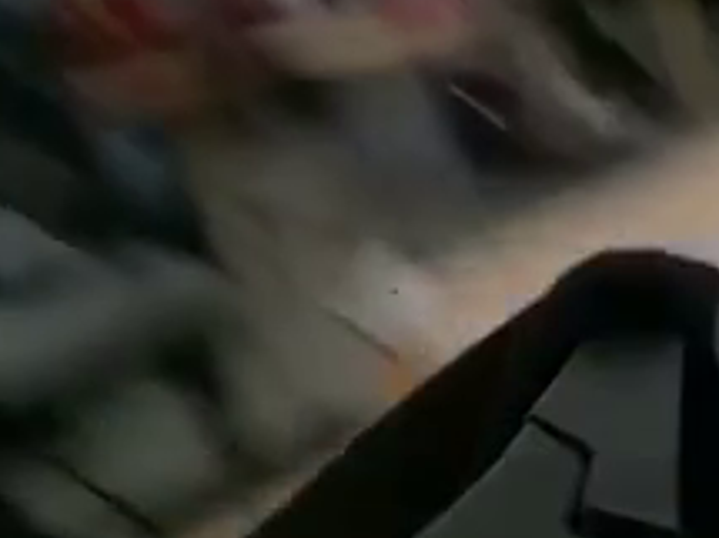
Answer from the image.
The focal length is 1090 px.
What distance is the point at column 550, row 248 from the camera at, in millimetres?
Approx. 1615 millimetres.

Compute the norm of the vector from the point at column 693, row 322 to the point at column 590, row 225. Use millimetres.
Approx. 1620 millimetres.

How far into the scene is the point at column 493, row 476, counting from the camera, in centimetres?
Approx. 6.8 centimetres.

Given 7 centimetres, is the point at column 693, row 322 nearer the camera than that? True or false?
False.

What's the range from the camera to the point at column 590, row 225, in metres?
Approx. 1.674 metres.

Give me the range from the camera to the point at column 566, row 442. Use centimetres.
Approx. 7.1 centimetres.

